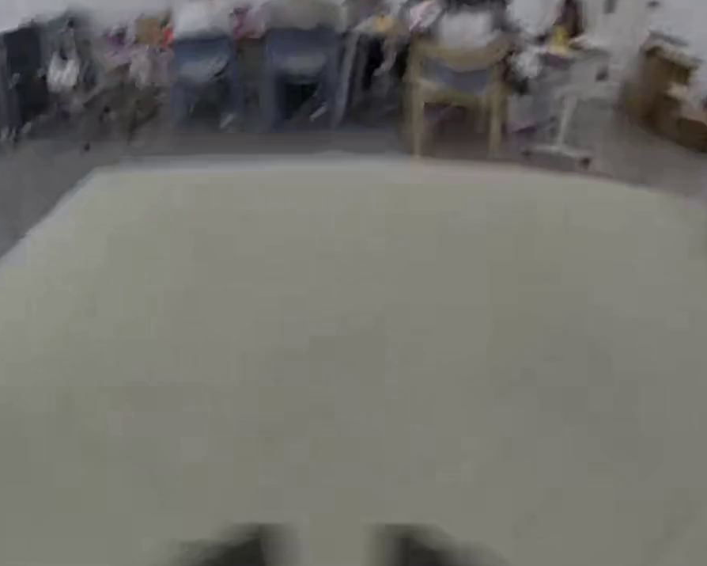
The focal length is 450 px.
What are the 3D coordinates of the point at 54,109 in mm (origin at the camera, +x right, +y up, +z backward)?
(-3547, 2214, -4443)

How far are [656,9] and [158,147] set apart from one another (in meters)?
6.422

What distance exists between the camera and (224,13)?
9.204 feet

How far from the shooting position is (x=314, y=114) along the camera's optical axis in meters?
3.565

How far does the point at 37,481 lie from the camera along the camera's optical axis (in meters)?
0.428

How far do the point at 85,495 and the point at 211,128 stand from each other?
3566 mm

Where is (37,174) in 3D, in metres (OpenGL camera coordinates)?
(-2.527, 0.956, -3.011)

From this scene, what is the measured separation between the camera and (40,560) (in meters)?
0.346

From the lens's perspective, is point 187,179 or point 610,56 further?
point 610,56

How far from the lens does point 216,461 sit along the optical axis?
47.3cm

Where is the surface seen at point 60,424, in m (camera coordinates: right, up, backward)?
(-0.397, -0.182, -0.501)

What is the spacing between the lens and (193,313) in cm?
69.6

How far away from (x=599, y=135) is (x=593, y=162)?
1.100 metres

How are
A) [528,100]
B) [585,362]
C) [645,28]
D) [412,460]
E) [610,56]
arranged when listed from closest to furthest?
[412,460], [585,362], [610,56], [528,100], [645,28]

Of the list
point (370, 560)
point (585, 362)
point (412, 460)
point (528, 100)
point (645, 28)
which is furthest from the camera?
point (645, 28)

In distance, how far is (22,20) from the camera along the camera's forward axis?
4.661 m

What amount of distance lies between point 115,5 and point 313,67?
4.194m

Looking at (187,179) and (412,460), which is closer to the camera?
(412,460)

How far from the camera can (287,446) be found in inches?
19.49

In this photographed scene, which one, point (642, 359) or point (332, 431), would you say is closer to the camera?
point (332, 431)

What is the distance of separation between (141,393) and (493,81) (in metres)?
2.819

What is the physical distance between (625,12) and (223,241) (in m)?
6.682

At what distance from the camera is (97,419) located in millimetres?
513
